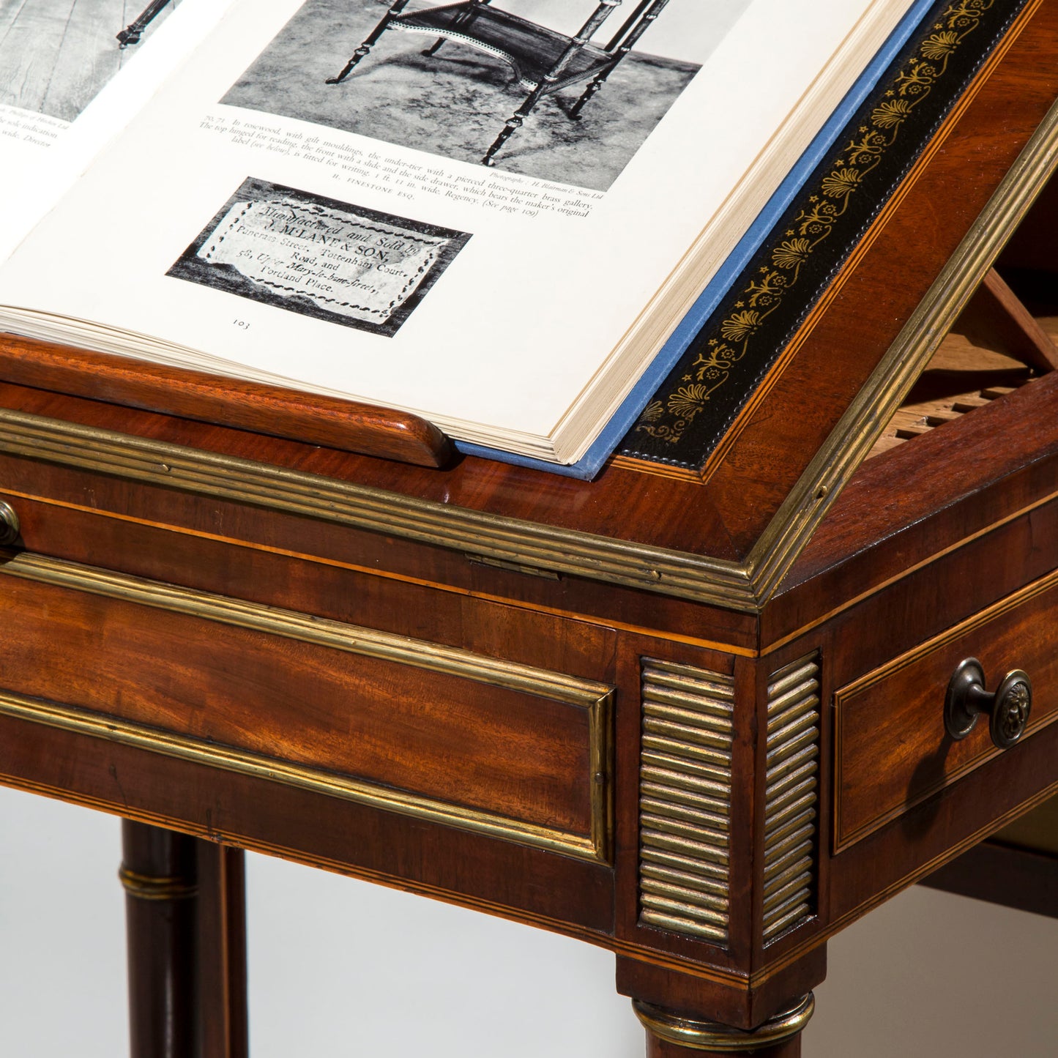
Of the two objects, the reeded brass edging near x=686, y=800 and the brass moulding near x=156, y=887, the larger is the reeded brass edging.
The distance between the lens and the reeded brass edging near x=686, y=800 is 80 centimetres.
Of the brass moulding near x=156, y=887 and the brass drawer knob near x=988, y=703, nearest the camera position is the brass drawer knob.
